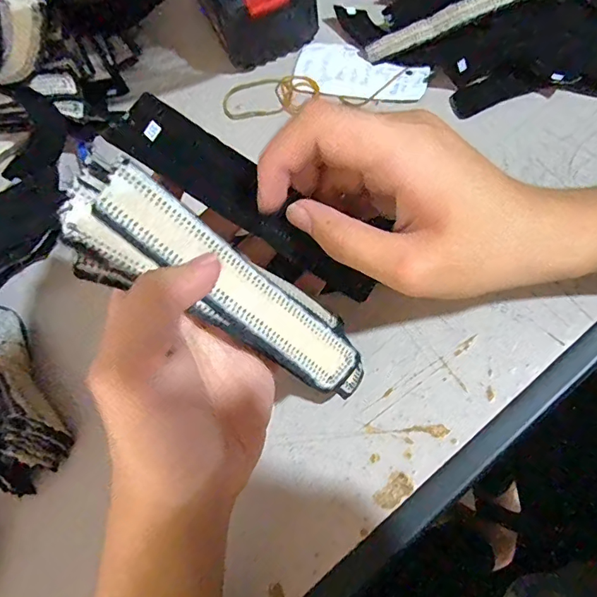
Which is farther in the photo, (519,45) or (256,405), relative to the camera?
(519,45)

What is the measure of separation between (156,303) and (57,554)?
197 millimetres

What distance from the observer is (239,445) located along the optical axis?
0.201 metres

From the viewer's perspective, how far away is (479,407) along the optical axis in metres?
0.257

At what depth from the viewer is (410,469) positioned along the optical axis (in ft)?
0.817

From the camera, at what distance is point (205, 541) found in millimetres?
197

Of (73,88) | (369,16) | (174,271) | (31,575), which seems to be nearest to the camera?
(174,271)

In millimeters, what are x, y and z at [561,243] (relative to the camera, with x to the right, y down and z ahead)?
(118, -24, 197)

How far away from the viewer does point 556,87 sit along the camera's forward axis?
327 millimetres

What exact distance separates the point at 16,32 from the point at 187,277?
0.207m

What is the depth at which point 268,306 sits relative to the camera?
0.699 ft

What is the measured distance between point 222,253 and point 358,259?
0.199 ft

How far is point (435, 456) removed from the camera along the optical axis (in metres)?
0.251

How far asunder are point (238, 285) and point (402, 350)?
0.393 feet

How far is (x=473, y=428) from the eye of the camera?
253mm

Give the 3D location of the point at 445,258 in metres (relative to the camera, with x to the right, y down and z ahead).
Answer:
(0.062, -0.017, 0.189)

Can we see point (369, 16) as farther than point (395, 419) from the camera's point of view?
Yes

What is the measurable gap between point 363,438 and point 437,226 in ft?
0.445

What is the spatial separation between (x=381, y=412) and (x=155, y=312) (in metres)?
0.153

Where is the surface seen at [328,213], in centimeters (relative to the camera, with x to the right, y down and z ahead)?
(1.4, -3.8, 20.7)

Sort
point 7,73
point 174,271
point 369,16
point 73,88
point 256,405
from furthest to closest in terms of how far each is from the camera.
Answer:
point 369,16 → point 73,88 → point 7,73 → point 256,405 → point 174,271

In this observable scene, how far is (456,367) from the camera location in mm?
268

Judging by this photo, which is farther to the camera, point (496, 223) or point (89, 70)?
point (89, 70)
